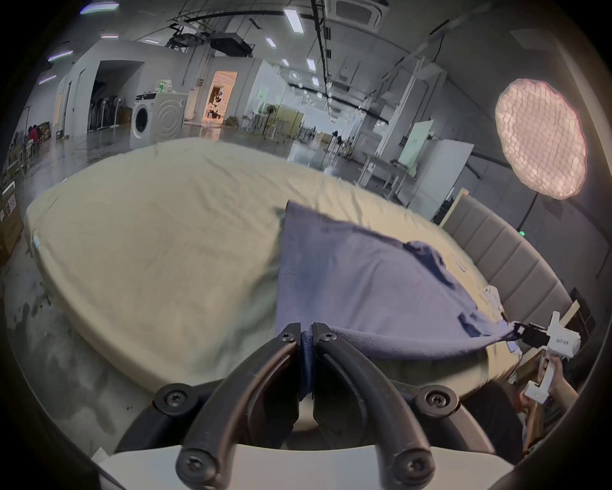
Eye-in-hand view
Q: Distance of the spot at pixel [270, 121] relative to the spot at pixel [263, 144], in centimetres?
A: 197.3 centimetres
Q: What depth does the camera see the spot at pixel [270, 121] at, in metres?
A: 5.177 metres
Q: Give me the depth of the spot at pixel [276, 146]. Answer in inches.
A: 171.0 inches
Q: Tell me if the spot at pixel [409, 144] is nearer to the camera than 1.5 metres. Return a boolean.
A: False
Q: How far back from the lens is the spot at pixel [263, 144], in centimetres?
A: 410.4 centimetres
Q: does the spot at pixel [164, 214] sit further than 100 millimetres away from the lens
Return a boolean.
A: True
